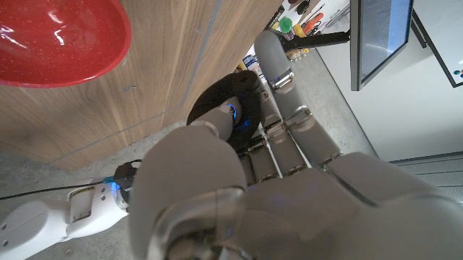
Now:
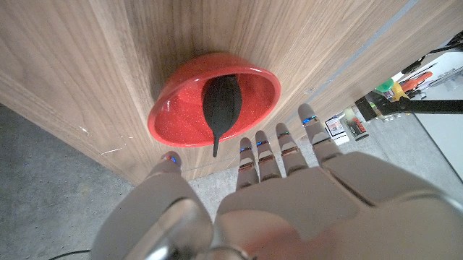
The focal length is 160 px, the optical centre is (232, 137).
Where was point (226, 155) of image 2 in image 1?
[151, 110]
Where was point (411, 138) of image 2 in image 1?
[316, 74]
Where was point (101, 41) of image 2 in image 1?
out of view
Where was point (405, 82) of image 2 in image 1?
[306, 24]
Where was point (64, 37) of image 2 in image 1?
out of view
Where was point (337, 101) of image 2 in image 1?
[236, 41]
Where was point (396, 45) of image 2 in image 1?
out of view
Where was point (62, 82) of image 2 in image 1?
out of view
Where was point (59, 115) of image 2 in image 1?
out of view
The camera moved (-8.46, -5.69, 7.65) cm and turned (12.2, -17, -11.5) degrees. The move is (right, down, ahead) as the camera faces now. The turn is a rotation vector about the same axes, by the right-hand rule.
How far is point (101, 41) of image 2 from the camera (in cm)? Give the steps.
Match in image 1: out of view, so can't triangulate
Estimated depth ≈ 13.4 cm
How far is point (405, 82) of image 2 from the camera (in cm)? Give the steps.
Match in image 1: (306, 24)
Lens distortion: small, but non-square pixels can throw off triangulation
Estimated depth ≈ 108.8 cm
